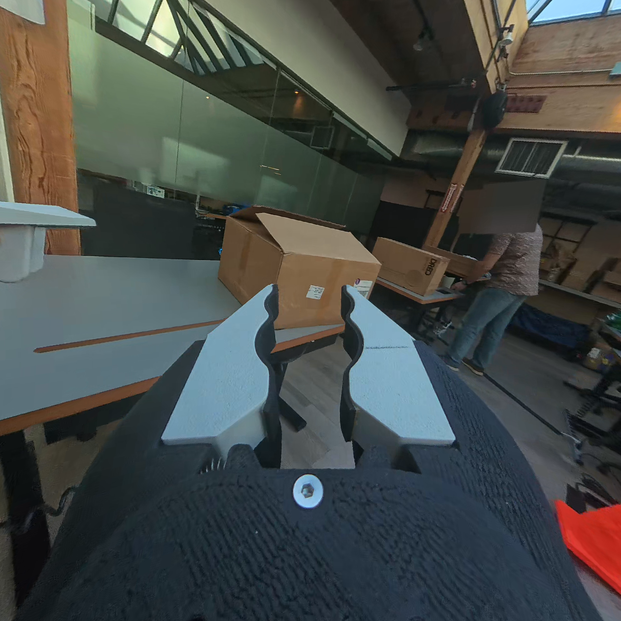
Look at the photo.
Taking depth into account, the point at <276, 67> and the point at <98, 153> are 2.00 meters apart.
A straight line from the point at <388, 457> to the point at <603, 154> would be 5.53 meters long.
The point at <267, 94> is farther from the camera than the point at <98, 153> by 0.71 meters.
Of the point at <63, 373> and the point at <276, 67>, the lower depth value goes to the point at <63, 373>.
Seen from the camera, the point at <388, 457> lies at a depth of 0.06 meters.
